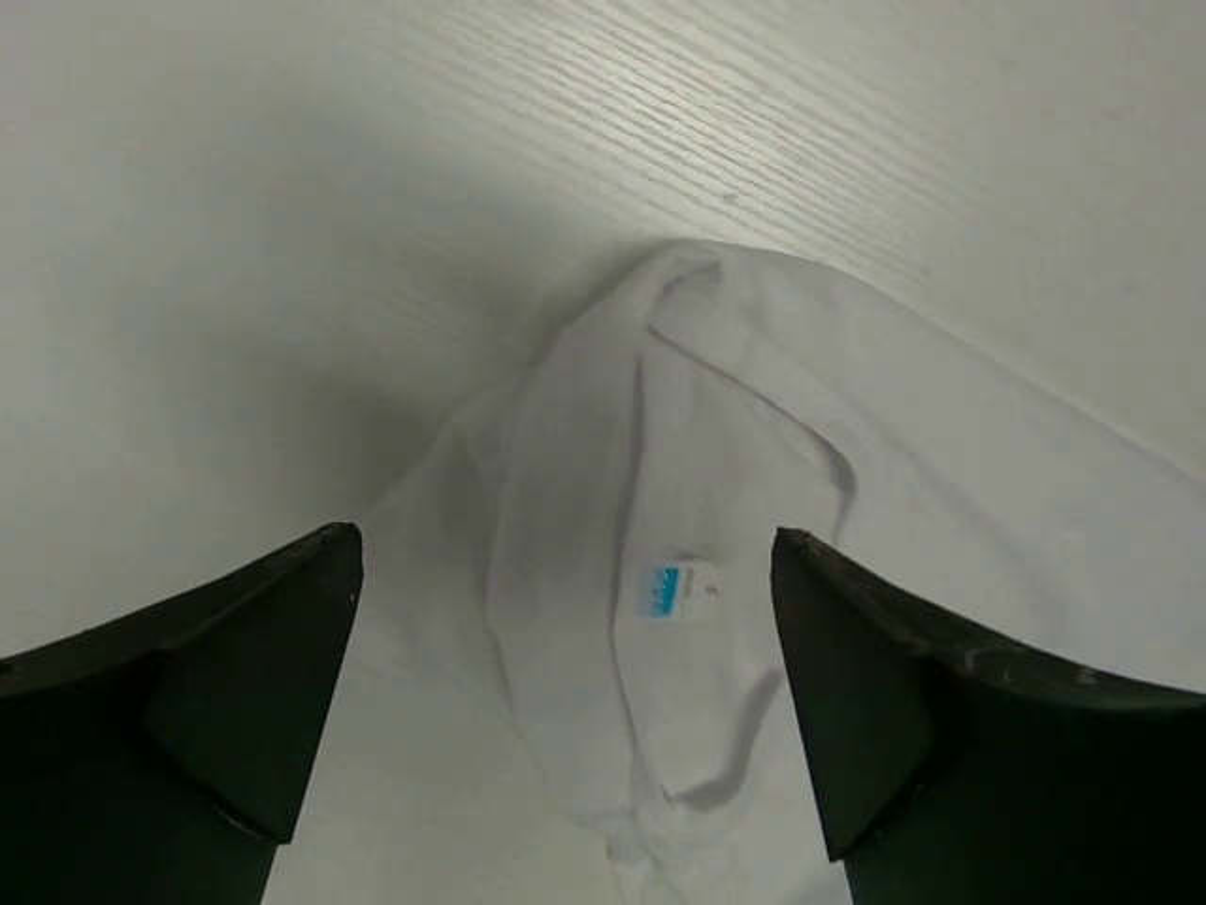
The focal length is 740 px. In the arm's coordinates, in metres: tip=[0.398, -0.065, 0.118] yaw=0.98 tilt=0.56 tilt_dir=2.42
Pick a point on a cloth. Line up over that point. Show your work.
Cloth: at (743, 394)
Where the gripper would land: (549, 408)
Error right in the picture ≈ 0.066 m
Error up in the picture ≈ 0.004 m
Picture right, in the arm's axes = (cos(yaw), sin(yaw)) = (cos(0.98), sin(0.98)) = (0.557, 0.830)
Picture up, in the arm's axes = (-sin(yaw), cos(yaw)) = (-0.830, 0.557)
Move = error right · picture right + error up · picture up = 0.066 · (0.557, 0.830) + 0.004 · (-0.830, 0.557) = (0.033, 0.057) m
Target = tip + move = (0.398, -0.065) + (0.033, 0.057) = (0.431, -0.008) m
Distance to move = √(0.033² + 0.057²) = 0.066 m
Lined up already (within 0.02 m)? 0.066 ≥ 0.02, so no
